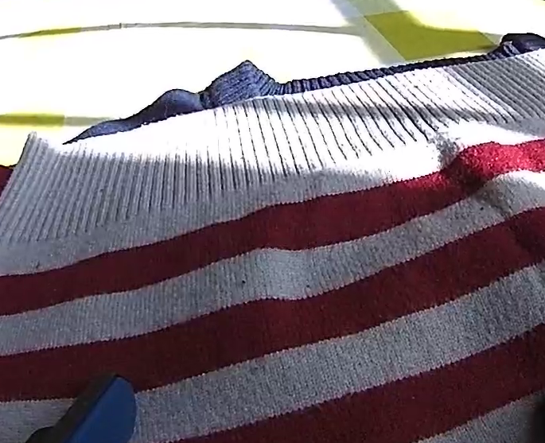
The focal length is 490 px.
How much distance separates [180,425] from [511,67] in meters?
0.19

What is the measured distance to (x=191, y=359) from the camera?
118mm

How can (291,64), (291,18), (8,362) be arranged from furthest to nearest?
(291,18) > (291,64) > (8,362)

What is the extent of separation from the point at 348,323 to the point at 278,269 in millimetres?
25

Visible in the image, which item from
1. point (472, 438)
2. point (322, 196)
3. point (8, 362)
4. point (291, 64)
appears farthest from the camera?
point (291, 64)

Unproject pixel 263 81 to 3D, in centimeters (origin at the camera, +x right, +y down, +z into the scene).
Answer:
(-0.5, -6.0, 20.6)

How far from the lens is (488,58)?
0.636ft

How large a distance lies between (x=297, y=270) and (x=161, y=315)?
1.51 inches

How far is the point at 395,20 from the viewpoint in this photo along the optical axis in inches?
10.29

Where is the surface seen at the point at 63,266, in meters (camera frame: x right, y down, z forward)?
(-0.066, 0.013, 0.145)

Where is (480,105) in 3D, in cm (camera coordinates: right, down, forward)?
(7.8, -4.5, 17.2)

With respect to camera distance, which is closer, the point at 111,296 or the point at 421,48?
the point at 111,296

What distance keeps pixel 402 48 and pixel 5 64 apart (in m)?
0.26

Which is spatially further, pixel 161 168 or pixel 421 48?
pixel 421 48

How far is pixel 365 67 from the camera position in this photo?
0.23 m

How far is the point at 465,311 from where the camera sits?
0.12 m

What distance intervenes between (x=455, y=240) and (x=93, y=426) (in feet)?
0.34

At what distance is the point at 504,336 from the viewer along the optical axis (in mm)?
109

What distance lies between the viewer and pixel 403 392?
105mm

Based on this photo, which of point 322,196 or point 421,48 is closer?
point 322,196

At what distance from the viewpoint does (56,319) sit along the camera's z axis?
0.13m

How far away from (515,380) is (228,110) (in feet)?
0.45

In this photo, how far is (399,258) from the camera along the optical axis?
13.0cm
